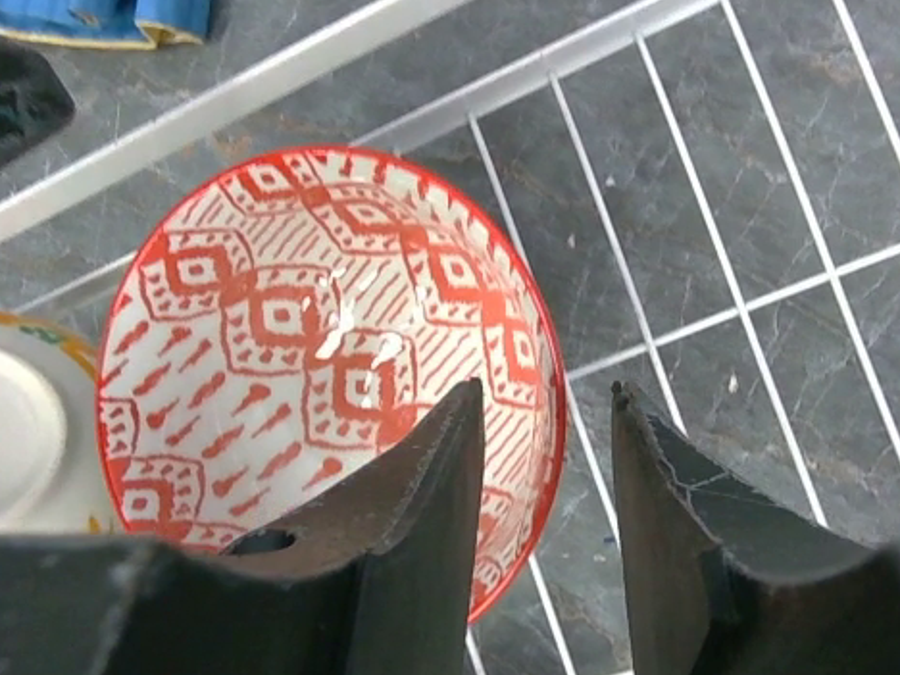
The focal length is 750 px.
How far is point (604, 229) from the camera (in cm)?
25.8
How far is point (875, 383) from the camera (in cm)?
23.7
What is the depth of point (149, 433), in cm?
18.7
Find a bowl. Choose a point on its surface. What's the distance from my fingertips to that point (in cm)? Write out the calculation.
Where the fingertips would meet: pixel (546, 406), depth ≈ 14.9 cm
Bowl: pixel (322, 289), depth ≈ 20.9 cm
Forward = object depth - fingertip depth = 20.9 - 14.9 = 6.0 cm
Right of the fingertips ≈ -6.3 cm
Down from the fingertips ≈ -2.6 cm
Straight-line distance = sqrt(forward^2 + right^2 + down^2) = sqrt(6.0^2 + (-6.3)^2 + (-2.6)^2) = 9.1 cm
